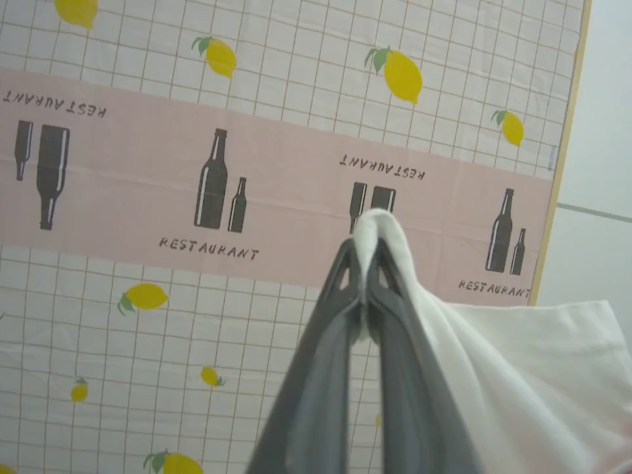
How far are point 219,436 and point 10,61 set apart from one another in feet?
2.59

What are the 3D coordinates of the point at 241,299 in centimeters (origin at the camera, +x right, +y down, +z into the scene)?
(-14.2, 12.1, 64.8)

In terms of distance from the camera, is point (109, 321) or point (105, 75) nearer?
point (105, 75)

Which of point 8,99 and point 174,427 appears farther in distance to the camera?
point 174,427

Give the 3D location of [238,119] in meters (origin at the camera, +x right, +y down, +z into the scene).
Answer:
(-0.141, -0.216, 0.601)

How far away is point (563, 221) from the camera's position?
2.680 ft

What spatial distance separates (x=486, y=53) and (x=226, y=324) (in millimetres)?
749

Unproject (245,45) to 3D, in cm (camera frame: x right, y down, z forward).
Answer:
(-12.8, -34.7, 58.3)

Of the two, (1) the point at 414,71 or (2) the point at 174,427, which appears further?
(2) the point at 174,427

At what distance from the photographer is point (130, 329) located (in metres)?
0.65

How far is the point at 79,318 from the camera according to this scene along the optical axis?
0.65 metres

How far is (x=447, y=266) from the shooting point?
2.142 feet

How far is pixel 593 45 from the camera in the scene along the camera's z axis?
770mm

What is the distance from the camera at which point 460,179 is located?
635mm

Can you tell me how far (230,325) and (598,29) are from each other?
4.000ft

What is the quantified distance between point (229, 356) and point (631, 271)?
1.11 meters

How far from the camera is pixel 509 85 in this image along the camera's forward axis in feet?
2.01

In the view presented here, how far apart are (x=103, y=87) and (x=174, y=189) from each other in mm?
210

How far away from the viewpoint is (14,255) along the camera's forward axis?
0.63m

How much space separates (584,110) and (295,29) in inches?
32.02

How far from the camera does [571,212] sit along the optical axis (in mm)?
818
